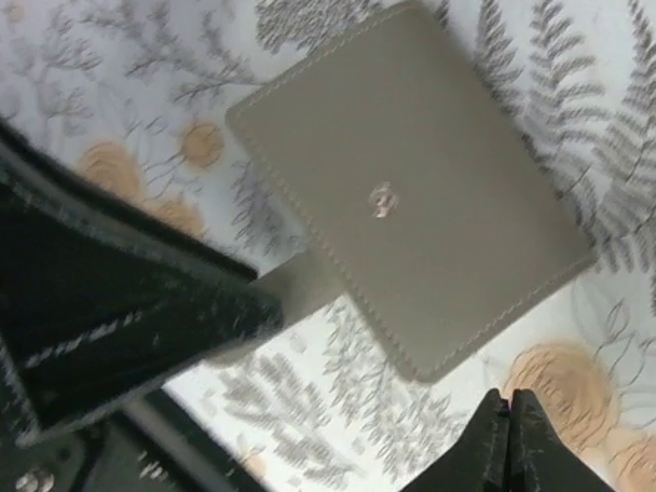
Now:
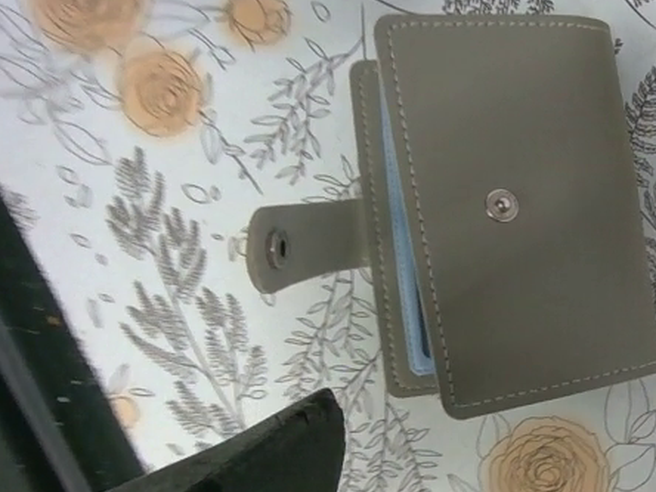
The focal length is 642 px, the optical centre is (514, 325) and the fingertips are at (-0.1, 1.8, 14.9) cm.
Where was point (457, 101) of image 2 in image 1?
[317, 137]
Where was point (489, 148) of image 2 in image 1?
[357, 160]
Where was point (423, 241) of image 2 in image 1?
[336, 263]
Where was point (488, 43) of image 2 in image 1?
[320, 78]
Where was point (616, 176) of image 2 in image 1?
[482, 120]
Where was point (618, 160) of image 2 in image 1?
[478, 106]
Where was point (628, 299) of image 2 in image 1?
[532, 220]
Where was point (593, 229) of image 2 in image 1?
[470, 179]
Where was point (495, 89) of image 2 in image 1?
[341, 111]
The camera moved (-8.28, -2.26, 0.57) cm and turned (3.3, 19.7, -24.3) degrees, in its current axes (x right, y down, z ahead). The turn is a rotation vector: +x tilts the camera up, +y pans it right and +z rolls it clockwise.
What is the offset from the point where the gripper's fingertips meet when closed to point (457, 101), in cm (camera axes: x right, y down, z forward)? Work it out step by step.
In image 1: (317, 137)
Lens distortion: small
Without the rotation = (317, 137) rotated by (-3.3, -19.7, 24.3) degrees = (160, 26)
Disparity in x = 160 - 457 = -297 px
Pixels from centre = 160 - 514 = -354 px
Depth = (focal length · move right - pixels from centre · move ahead) / disparity = (642 · (-8.28) - (-354) · 0.57) / (-297) = (-5315.76 - (-201.78)) / (-297) = -5113.98 / (-297) = 17.2 cm
Right of the camera = (x - centre x) · depth / focal length = (457 - 514) · 17.2 / 642 = -1.5 cm
Down from the camera = (y - centre y) · depth / focal length = (101 - 325) · 17.2 / 642 = -6.0 cm
Offset = (right, down, depth) - fingertips = (-1.5, -6.0, 17.2) - (-0.1, 1.8, 14.9) = (-1.4, -7.8, 2.3) cm
Between the fingers? no
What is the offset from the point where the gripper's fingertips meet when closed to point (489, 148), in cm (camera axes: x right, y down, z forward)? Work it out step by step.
In image 1: (357, 160)
Lens distortion: small
Without the rotation = (357, 160) rotated by (-3.3, -19.7, 24.3) degrees = (194, 73)
Disparity in x = 194 - 489 = -295 px
Pixels from centre = 194 - 514 = -320 px
Depth = (focal length · move right - pixels from centre · move ahead) / disparity = (642 · (-8.28) - (-320) · 0.57) / (-295) = (-5315.76 - (-182.4)) / (-295) = -5133.36 / (-295) = 17.4 cm
Right of the camera = (x - centre x) · depth / focal length = (489 - 514) · 17.4 / 642 = -0.7 cm
Down from the camera = (y - centre y) · depth / focal length = (148 - 325) · 17.4 / 642 = -4.8 cm
Offset = (right, down, depth) - fingertips = (-0.7, -4.8, 17.4) - (-0.1, 1.8, 14.9) = (-0.6, -6.6, 2.5) cm
Between the fingers? no
